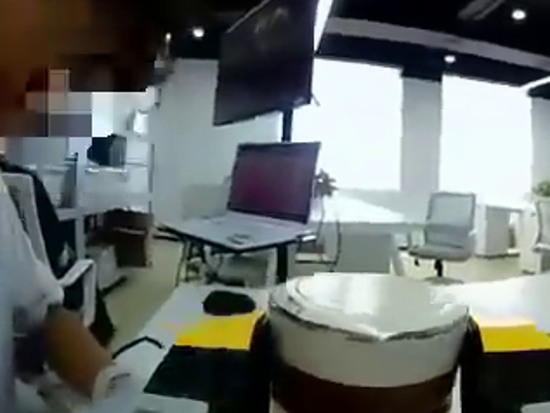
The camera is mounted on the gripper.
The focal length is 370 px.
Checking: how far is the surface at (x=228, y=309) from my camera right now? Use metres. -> 0.651 metres
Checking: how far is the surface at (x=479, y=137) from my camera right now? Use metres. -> 4.416 metres
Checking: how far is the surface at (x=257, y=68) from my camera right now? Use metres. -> 0.986 metres
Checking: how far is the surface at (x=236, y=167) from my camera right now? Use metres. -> 1.172 metres
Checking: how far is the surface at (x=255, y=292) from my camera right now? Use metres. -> 0.786 metres
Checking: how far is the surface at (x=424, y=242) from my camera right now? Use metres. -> 2.967 metres
